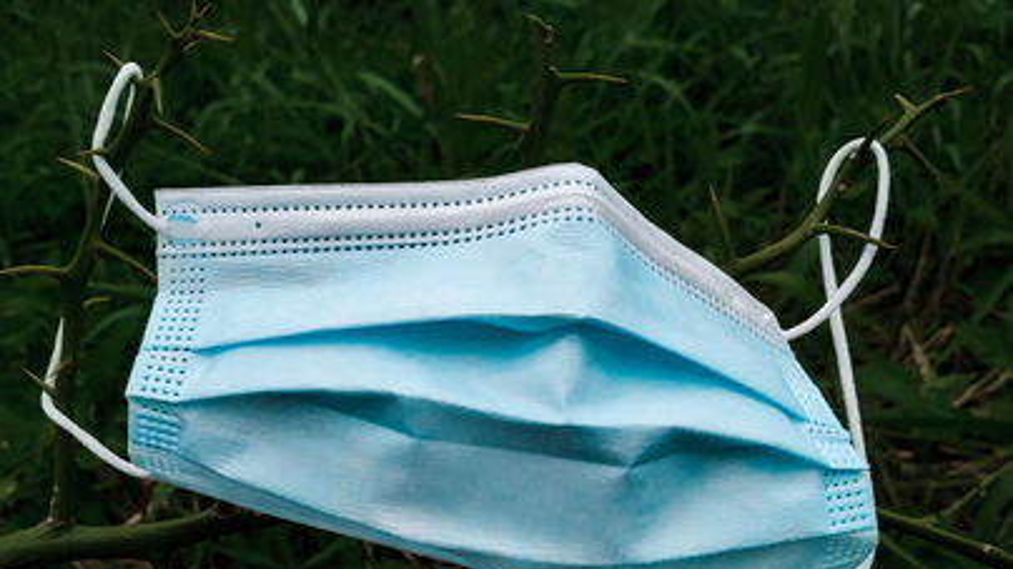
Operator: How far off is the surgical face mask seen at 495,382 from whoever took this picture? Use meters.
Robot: 0.365 meters
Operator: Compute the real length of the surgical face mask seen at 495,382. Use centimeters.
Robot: 18.5 centimeters
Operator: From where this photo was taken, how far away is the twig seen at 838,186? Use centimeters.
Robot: 38.4 centimeters
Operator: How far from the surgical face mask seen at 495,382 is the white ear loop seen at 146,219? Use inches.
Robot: 3.4 inches
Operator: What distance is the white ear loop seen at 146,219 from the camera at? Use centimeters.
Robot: 37.0 centimeters
